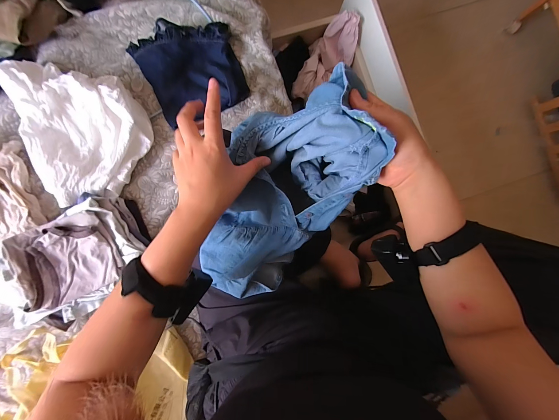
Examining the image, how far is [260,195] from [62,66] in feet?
1.868

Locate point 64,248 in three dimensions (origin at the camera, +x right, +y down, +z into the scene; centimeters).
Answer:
(-42.0, 7.6, 48.3)

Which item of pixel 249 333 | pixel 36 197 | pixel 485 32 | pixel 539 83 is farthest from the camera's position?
pixel 485 32

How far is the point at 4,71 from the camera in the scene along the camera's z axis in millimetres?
470

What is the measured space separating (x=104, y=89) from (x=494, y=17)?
5.790 ft

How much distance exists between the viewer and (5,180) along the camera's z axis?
496 millimetres

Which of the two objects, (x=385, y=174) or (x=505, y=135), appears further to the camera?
(x=505, y=135)

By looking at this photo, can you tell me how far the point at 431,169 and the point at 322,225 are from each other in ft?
0.505

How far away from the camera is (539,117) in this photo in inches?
46.85

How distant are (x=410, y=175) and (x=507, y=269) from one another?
297 millimetres

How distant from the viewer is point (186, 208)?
0.928 feet

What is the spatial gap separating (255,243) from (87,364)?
23.3 centimetres

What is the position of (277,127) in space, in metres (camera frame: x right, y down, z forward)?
(-0.003, -0.109, 0.327)

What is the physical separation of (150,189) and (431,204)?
52.7 centimetres

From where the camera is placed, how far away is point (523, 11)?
1.149 meters

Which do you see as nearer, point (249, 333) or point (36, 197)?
point (249, 333)

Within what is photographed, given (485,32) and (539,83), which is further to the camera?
(485,32)

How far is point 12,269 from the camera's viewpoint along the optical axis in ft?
1.505

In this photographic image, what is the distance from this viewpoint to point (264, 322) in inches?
15.61

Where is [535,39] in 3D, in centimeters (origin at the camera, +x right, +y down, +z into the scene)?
(118.3, -78.6, 114.4)

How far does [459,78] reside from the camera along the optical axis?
4.870 ft

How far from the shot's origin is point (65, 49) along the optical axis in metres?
0.544

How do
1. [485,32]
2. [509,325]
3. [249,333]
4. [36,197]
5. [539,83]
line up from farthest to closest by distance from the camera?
[485,32] > [539,83] > [36,197] > [249,333] > [509,325]
